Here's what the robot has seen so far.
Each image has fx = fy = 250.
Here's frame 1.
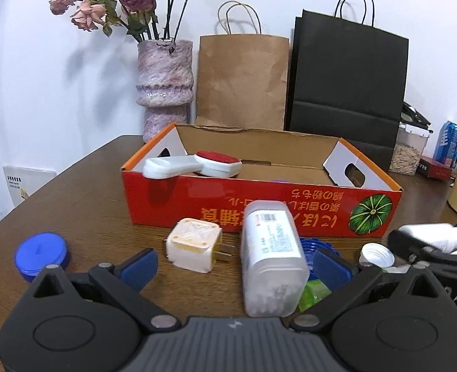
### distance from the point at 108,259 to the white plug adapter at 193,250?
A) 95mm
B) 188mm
A

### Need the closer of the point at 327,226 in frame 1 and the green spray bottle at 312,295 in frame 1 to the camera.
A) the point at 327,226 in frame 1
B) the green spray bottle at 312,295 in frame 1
B

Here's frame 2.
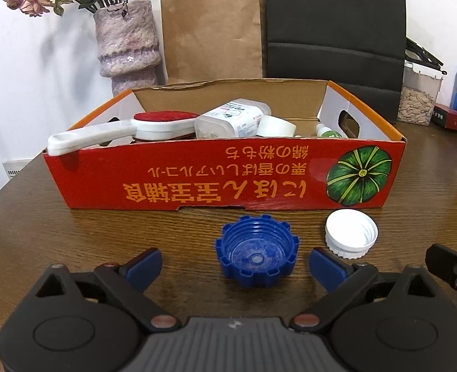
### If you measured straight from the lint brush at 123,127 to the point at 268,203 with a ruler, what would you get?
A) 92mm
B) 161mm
B

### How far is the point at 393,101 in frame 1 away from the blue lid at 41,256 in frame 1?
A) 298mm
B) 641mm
B

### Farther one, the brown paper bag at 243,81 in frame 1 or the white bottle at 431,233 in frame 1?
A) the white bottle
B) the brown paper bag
B

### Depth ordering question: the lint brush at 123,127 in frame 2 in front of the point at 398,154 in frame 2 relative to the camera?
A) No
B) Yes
A

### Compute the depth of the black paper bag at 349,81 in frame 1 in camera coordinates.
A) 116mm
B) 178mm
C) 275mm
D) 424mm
D

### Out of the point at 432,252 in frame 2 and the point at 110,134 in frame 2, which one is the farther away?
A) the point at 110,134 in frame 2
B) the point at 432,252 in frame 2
A

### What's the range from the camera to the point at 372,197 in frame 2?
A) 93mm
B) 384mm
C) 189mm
C

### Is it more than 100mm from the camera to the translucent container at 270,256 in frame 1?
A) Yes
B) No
A

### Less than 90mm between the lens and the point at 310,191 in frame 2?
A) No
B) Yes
A

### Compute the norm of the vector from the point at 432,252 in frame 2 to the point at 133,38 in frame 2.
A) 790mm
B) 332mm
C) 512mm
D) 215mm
C

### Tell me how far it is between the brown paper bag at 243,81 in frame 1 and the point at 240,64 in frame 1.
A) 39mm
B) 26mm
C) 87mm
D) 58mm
A

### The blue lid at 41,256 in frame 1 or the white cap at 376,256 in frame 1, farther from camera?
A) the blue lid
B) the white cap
B

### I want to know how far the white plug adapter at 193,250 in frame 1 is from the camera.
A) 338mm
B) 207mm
B

